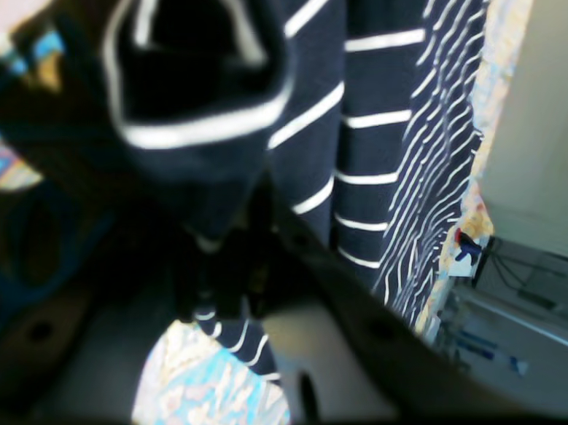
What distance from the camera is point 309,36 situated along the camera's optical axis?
4.78 inches

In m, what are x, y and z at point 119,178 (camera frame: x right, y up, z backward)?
(-0.038, 0.008, -0.087)

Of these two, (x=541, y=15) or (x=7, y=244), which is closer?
(x=7, y=244)

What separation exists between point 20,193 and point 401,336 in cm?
7.5

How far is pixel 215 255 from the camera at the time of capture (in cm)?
9.5

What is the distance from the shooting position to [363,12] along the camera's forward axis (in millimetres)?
151

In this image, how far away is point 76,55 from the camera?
0.07 m

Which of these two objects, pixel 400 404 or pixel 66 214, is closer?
pixel 400 404

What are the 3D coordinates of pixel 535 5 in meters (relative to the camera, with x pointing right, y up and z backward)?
(0.476, 0.399, -0.827)

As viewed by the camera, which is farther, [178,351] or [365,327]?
[178,351]

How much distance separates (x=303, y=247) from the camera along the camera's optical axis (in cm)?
8.7

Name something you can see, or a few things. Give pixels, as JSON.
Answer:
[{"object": "shirt", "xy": [200, 85]}]

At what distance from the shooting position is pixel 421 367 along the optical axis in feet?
0.20

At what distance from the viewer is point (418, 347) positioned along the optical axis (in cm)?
6.6

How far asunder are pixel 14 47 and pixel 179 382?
12.3 cm

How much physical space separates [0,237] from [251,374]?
15.7 cm

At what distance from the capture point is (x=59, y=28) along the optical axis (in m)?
0.07
